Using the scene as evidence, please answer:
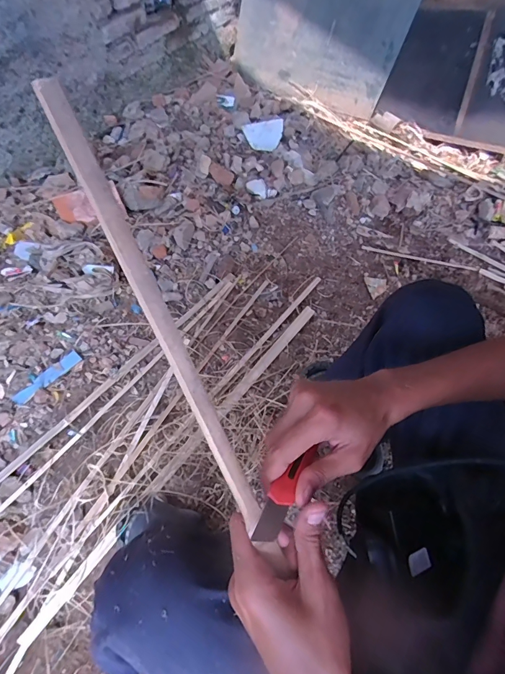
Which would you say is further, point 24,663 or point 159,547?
point 24,663

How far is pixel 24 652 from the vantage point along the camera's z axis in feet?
2.457

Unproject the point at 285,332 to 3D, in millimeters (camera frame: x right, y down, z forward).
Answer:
(94, -13, 1063)

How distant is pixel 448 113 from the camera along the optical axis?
1.309 m

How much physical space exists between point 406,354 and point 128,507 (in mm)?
666

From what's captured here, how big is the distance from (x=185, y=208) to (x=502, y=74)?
1.054 meters

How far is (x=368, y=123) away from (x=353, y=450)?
142.9 cm

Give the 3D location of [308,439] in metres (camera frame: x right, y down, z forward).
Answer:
(0.046, 0.084, 0.310)

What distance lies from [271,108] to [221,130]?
23.2cm

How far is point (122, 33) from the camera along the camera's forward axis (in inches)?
51.72

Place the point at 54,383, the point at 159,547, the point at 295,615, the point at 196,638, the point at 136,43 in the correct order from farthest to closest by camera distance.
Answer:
1. the point at 136,43
2. the point at 54,383
3. the point at 159,547
4. the point at 196,638
5. the point at 295,615

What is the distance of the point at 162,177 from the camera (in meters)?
1.340

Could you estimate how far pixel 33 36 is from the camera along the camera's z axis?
1142 millimetres

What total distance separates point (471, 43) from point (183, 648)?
1.632m

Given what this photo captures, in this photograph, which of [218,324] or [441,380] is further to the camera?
[218,324]

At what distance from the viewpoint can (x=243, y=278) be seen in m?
1.154

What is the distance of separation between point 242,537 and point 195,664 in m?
0.142

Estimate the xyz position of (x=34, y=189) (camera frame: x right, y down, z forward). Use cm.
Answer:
(-76.3, -51.5, 130.9)

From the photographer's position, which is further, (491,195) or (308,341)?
(491,195)

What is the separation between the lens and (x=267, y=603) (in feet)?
0.853

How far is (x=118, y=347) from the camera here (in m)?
1.062

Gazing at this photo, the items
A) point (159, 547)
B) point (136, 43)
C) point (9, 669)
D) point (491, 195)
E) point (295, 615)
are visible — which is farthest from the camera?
point (136, 43)

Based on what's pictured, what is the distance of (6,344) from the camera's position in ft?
3.406
